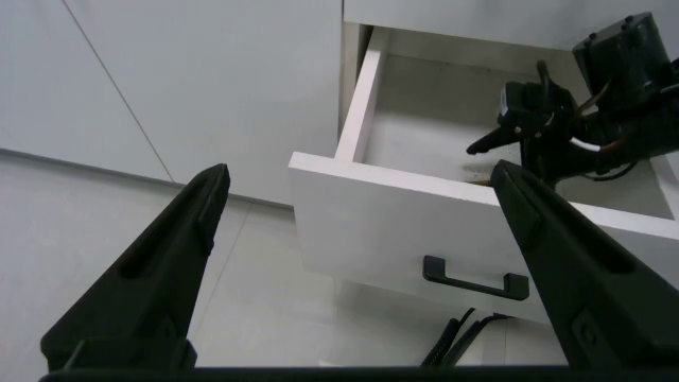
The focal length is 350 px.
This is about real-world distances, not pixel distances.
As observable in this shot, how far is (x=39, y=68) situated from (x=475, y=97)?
0.802 meters

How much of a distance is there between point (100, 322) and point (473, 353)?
2.188ft

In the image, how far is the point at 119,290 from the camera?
0.073 metres

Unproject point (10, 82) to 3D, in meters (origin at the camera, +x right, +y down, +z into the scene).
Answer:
(-0.663, -0.221, 0.673)

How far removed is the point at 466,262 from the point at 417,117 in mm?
303

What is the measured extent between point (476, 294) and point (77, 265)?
860mm

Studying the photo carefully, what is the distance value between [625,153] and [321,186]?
27.9 cm

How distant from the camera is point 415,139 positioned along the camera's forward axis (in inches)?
21.82

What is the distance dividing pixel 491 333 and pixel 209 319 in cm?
55.8

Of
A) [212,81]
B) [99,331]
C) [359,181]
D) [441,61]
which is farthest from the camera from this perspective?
[441,61]

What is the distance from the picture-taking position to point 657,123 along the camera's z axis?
0.285 meters

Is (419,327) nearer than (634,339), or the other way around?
(634,339)

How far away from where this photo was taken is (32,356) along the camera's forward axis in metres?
0.674

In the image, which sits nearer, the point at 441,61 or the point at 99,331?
the point at 99,331

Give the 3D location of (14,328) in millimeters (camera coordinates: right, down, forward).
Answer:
(-684, 285, 701)

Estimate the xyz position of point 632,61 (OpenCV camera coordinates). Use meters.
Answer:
(0.252, -0.113, 0.290)

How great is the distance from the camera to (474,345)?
0.616 m

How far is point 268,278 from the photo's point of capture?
74.9 centimetres

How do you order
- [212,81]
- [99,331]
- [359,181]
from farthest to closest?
1. [212,81]
2. [359,181]
3. [99,331]

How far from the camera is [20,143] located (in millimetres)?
857

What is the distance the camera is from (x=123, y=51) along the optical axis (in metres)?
0.541

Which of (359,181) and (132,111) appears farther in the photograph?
(132,111)

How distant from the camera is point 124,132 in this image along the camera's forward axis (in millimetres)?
704
